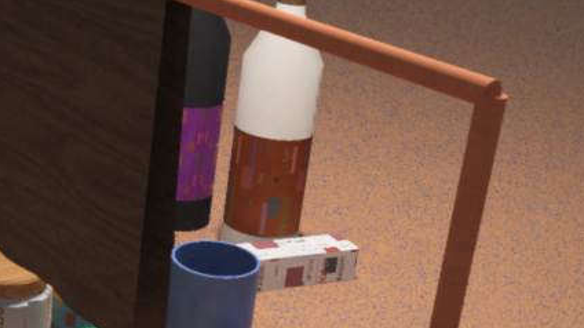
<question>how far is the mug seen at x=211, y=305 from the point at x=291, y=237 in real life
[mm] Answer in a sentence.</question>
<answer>The distance is about 266 mm.</answer>
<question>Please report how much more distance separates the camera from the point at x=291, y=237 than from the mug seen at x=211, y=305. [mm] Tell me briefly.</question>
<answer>About 253 mm further away.</answer>
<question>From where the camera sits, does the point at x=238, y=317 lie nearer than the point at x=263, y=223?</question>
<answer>yes</answer>
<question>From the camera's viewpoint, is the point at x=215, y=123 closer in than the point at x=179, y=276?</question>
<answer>no</answer>
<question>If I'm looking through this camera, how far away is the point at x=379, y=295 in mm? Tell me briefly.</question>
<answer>Depth: 1168 mm.</answer>
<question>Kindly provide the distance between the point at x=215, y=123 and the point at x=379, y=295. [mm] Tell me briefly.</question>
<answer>About 275 mm, straight-line.</answer>
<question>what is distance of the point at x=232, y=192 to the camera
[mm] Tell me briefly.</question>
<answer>Around 1177 mm.</answer>
